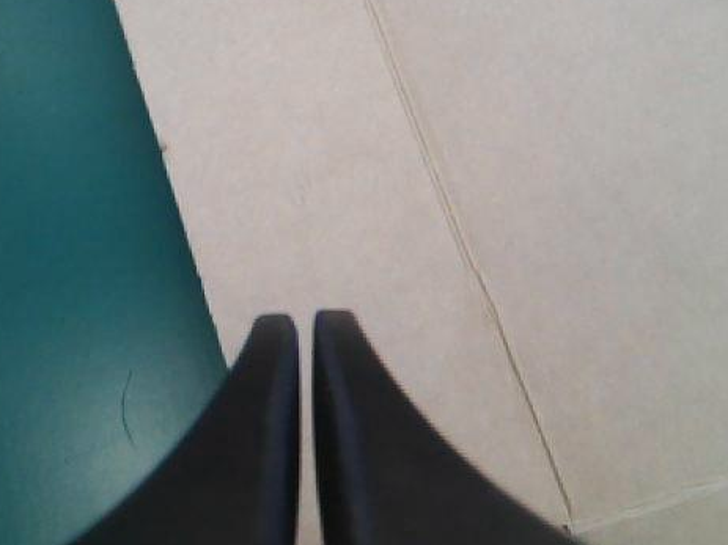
(1) What is the distance that the fingertips are from the teal-green cover at (11, 352)? No need to be exact.
Solution: 24 cm
